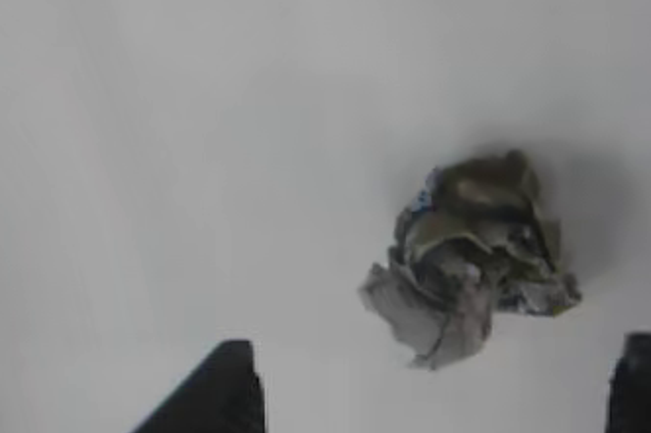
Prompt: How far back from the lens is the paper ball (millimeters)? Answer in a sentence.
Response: The distance from the camera to the paper ball comes out to 162 mm.

